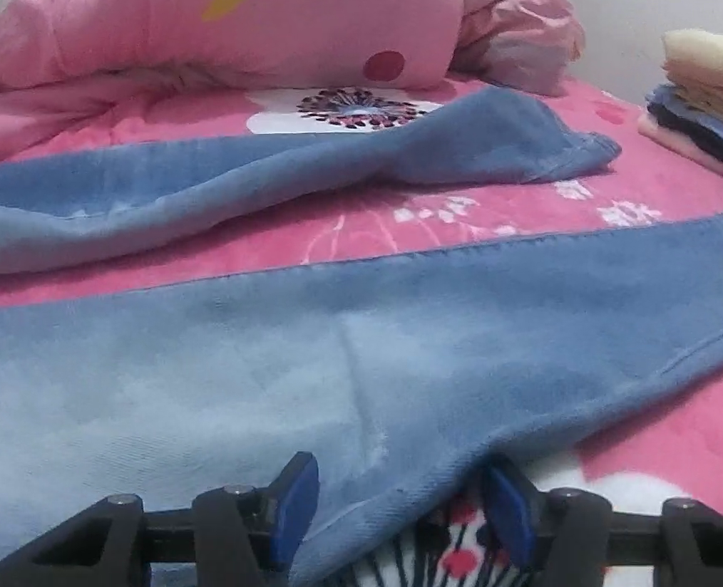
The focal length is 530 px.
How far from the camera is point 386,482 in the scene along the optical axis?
0.465 ft

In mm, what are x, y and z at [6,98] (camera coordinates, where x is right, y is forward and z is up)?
(-347, 410, 197)

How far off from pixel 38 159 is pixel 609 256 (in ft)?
1.165

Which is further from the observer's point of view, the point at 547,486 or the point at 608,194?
the point at 608,194

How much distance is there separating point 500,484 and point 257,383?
0.316 ft

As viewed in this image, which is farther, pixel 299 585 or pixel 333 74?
pixel 333 74

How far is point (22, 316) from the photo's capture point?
21.1cm

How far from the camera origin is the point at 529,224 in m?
0.327

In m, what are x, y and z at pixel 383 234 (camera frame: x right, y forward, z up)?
(0.013, 0.303, 0.034)

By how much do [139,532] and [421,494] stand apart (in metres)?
0.079

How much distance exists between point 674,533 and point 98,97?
0.571 m

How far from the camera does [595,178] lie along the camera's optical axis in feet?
1.384

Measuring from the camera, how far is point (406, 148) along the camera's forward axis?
0.330 m

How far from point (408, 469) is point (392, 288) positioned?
0.093 meters

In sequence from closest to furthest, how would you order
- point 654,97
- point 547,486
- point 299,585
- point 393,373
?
point 299,585, point 547,486, point 393,373, point 654,97

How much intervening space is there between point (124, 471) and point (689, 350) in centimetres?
21.6

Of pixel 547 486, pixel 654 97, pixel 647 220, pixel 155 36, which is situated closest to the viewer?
pixel 547 486

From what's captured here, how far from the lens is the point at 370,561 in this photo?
128 mm

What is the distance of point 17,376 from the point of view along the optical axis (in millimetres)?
182

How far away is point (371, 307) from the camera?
21.6cm

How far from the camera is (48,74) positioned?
420mm

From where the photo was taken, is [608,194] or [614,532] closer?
[614,532]

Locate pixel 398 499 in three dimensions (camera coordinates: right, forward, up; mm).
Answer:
(9, 134, -55)
